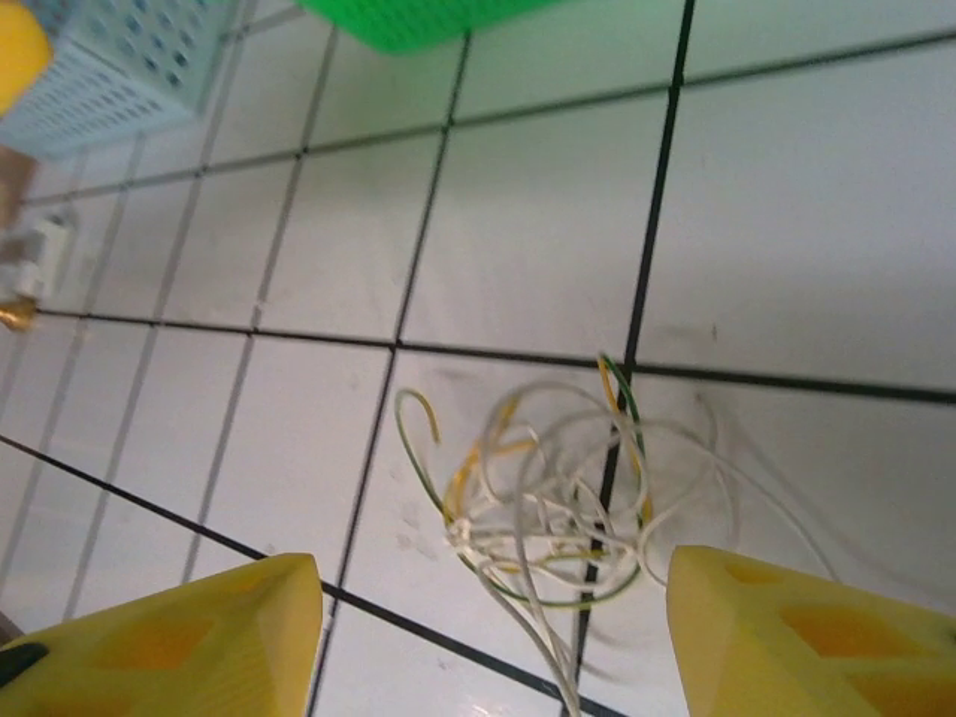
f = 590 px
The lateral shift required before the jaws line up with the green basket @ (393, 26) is 3.9 centimetres to the left.
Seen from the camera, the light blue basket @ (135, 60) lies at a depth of 34.9 centimetres.
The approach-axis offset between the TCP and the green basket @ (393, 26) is 22.2 centimetres.
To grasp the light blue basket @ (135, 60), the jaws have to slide left.
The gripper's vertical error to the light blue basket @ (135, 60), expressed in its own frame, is 7.9 centimetres up.
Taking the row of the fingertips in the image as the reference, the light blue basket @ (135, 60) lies above it.
